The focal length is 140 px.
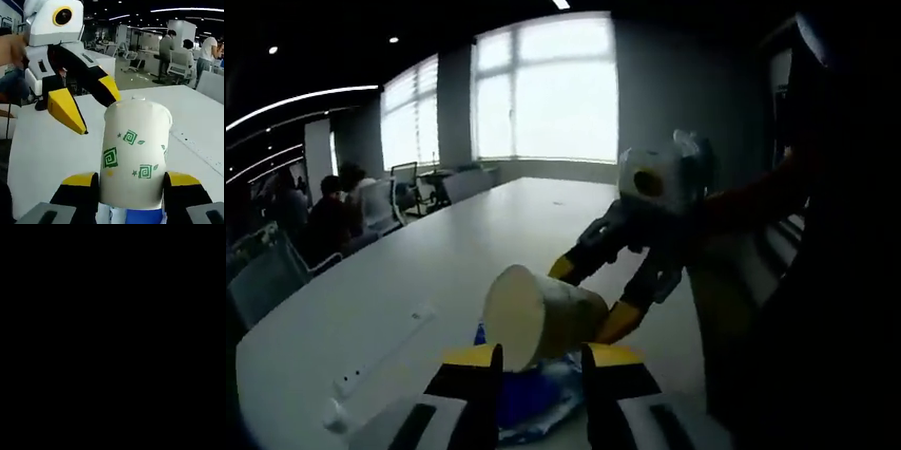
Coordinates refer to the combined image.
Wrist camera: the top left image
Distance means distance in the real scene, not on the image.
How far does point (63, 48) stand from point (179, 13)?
21.000 feet

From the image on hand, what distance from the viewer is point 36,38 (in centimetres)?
13.3

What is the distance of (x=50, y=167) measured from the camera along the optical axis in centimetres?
36.4

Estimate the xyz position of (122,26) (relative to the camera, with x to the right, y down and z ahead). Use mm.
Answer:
(406, -3748, 5397)

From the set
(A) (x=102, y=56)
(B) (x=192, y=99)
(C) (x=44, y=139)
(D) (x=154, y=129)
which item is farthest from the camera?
(A) (x=102, y=56)

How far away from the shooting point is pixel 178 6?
3585mm

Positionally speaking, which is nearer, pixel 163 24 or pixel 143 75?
pixel 143 75

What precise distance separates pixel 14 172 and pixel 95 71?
39.0cm

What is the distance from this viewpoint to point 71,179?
96mm

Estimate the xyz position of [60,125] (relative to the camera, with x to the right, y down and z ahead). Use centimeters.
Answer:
(-20.6, 5.5, 54.1)

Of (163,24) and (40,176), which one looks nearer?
(40,176)

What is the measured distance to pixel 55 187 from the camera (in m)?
0.307

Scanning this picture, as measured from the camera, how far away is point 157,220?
0.720 feet

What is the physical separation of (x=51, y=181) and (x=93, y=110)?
392mm

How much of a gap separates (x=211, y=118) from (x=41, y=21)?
0.815m

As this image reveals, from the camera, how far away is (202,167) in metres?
0.360

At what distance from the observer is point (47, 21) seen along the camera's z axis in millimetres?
127
